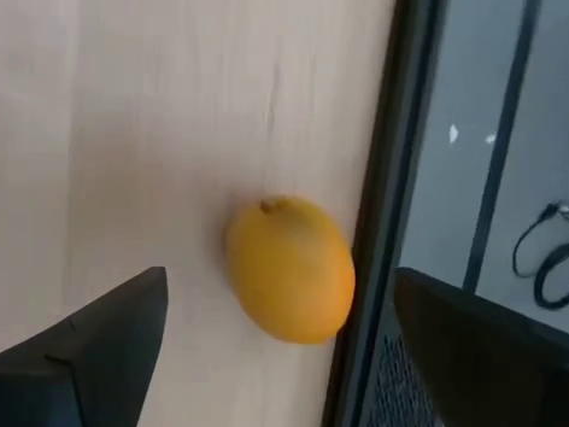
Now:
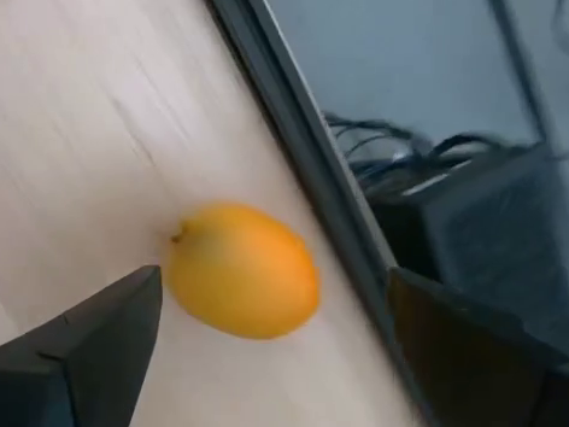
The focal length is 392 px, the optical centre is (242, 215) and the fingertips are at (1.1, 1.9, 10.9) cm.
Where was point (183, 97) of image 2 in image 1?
[326, 101]
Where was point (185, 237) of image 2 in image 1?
[276, 211]
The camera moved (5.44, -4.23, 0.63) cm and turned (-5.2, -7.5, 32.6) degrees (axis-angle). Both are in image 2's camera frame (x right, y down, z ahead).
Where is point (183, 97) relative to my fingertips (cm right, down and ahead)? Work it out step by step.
In image 1: (326, 101)
Lens distortion: small
Without the rotation = (326, 101) rotated by (5.2, 7.5, -32.6) degrees = (292, 15)
Parallax in x = 292 − 183 = 109 px
Pixels from centre = 292 − 242 = 50 px
Depth = (focal length × move right − pixels from centre × move ahead) / parallax = (392 × 5.44 − 50 × 0.63) / 109 = (2132.48 − 31.5) / 109 = 2100.98 / 109 = 19.3 cm
Right of the camera = (x − centre x) × depth / focal length = (183 − 242) × 19.3 / 392 = -2.9 cm
Down from the camera = (y − centre y) × depth / focal length = (97 − 215) × 19.3 / 392 = -5.8 cm
From the fingertips = (right, down, depth) − fingertips = (-2.9, -5.8, 19.3) − (1.1, 1.9, 10.9) = (-4.0, -7.7, 8.4) cm
Would closing now pinch that exact spot? no
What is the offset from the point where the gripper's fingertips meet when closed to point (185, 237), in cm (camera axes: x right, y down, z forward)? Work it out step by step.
In image 1: (276, 211)
Lens distortion: small
Without the rotation = (276, 211) rotated by (5.2, 7.5, -32.6) degrees = (308, 144)
Parallax in x = 308 − 185 = 123 px
Pixels from centre = 308 − 242 = 66 px
Depth = (focal length × move right − pixels from centre × move ahead) / parallax = (392 × 5.44 − 66 × 0.63) / 123 = (2132.48 − 41.58) / 123 = 2090.9 / 123 = 17.0 cm
Right of the camera = (x − centre x) × depth / focal length = (185 − 242) × 17.0 / 392 = -2.5 cm
Down from the camera = (y − centre y) × depth / focal length = (237 − 215) × 17.0 / 392 = 1.0 cm
From the fingertips = (right, down, depth) − fingertips = (-2.5, 1.0, 17.0) − (1.1, 1.9, 10.9) = (-3.6, -0.9, 6.1) cm
Would closing now pinch that exact spot? no
